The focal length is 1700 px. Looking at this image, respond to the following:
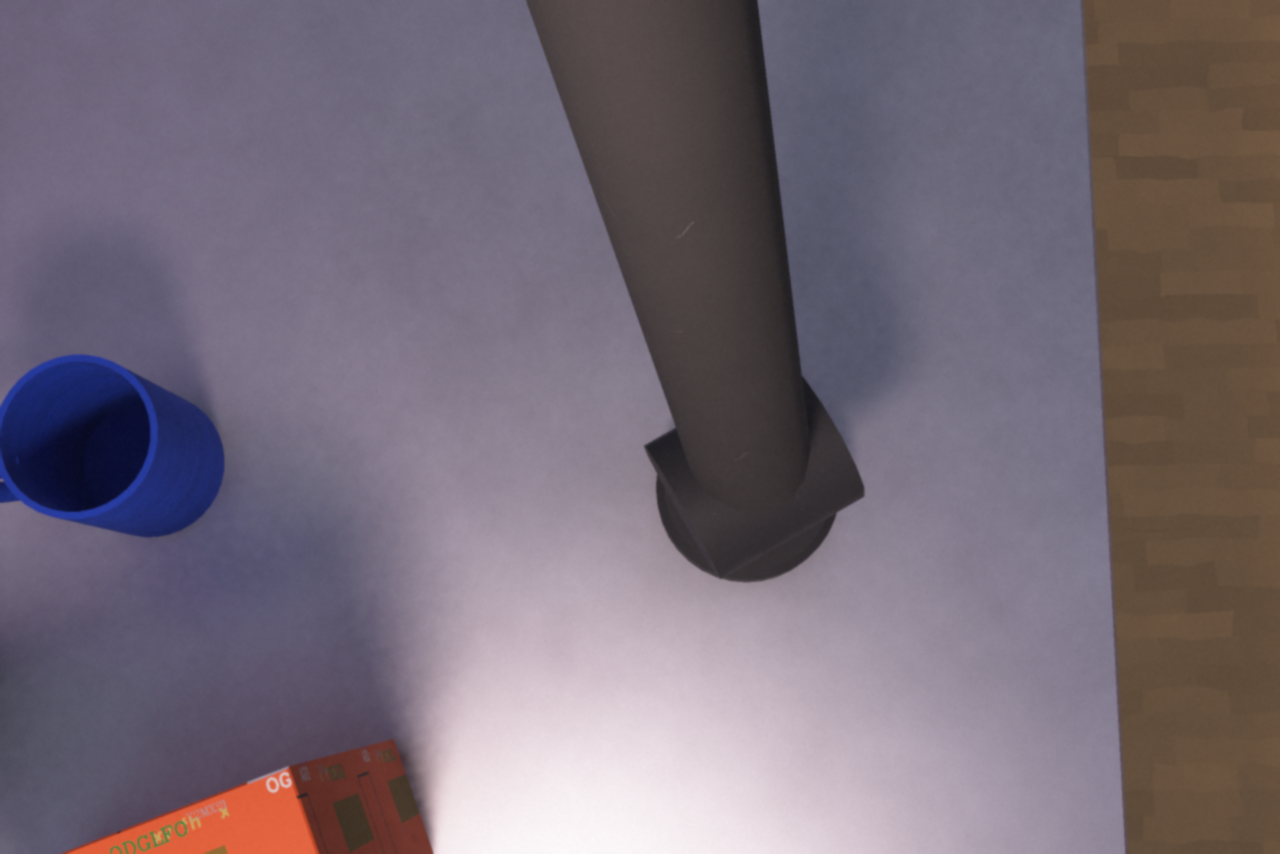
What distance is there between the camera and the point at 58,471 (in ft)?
2.55

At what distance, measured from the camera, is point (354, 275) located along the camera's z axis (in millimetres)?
827

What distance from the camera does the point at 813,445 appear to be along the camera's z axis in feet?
2.23

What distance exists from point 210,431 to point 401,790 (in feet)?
0.63

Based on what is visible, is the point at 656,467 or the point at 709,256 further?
the point at 656,467

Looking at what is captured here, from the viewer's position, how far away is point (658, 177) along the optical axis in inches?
15.86

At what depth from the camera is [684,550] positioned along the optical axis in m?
0.77

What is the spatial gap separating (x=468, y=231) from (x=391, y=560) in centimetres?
16.4

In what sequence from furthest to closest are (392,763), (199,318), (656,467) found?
(199,318) > (392,763) > (656,467)

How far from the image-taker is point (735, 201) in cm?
42.5

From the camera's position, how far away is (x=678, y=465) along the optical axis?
0.68m

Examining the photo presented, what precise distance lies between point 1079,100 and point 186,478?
462 millimetres

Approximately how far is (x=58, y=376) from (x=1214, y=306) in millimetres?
1307

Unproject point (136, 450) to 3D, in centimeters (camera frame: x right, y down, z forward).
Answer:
(-24.2, 1.1, 81.4)

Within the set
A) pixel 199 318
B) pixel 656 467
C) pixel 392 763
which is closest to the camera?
pixel 656 467

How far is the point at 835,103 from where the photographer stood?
83.3 cm

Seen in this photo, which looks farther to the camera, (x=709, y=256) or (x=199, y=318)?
(x=199, y=318)

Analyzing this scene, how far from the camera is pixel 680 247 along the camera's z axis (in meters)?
0.44

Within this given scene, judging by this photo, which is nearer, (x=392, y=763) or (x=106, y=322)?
(x=392, y=763)

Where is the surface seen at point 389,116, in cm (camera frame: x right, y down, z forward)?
(-12.4, -15.3, 83.8)

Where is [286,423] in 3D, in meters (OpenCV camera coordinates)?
(-0.171, -0.002, 0.818)

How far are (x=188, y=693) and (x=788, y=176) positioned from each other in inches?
14.95

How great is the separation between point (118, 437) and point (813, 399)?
347mm
